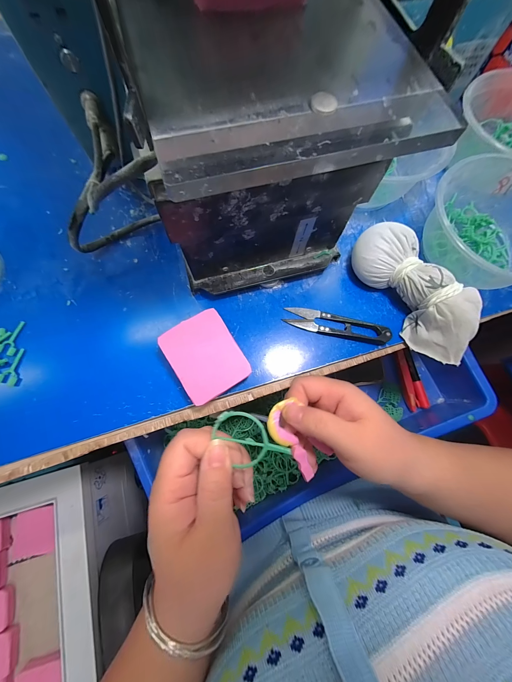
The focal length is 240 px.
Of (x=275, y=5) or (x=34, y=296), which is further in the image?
(x=34, y=296)

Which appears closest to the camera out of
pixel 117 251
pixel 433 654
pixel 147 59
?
pixel 147 59

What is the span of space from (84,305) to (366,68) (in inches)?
10.88

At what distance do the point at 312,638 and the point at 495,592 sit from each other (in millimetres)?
112

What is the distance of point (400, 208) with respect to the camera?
289mm

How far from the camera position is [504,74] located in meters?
0.27

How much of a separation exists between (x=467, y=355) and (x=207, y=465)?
0.34 metres

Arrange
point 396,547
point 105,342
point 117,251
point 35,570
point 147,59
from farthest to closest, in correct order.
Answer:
1. point 35,570
2. point 117,251
3. point 105,342
4. point 396,547
5. point 147,59

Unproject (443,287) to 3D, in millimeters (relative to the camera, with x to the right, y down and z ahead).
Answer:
(161, -46, 209)

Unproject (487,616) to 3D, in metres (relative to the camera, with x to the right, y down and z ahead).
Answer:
(0.130, 0.154, 0.136)

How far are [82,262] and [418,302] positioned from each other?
1.113 feet

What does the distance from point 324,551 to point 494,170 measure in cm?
40.0

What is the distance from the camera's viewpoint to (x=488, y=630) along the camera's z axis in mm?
132

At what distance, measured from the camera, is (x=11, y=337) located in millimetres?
231

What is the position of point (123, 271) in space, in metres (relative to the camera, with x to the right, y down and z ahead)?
(-0.139, -0.073, 0.255)

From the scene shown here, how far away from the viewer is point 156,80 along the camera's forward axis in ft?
0.35

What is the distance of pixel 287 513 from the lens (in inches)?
11.05

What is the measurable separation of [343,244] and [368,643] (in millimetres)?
315

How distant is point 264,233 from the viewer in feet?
0.66

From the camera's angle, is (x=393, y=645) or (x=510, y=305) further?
(x=510, y=305)

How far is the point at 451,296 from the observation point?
8.14 inches

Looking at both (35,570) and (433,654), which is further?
(35,570)

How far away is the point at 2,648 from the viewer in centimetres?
31.0
